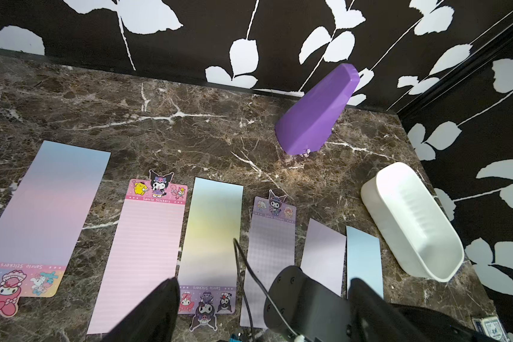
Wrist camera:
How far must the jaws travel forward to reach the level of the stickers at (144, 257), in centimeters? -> Approximately 15.9 centimeters
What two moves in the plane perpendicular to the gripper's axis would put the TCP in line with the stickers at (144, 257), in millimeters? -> Left by 175 millimeters and down by 159 millimeters
